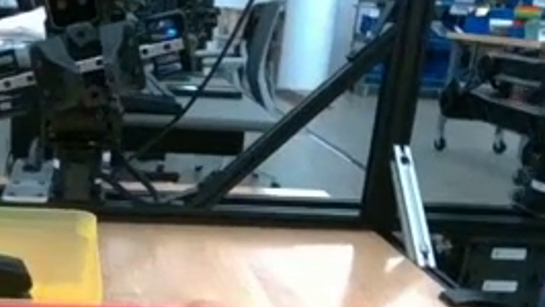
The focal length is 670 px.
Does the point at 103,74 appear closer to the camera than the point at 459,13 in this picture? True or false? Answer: true
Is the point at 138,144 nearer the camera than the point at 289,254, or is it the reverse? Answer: the point at 289,254
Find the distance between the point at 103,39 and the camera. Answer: about 0.543 m
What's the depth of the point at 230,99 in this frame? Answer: about 1.318 m
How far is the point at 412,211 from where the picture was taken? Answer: about 0.779 m
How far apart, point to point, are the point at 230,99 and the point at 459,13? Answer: about 3.846 m
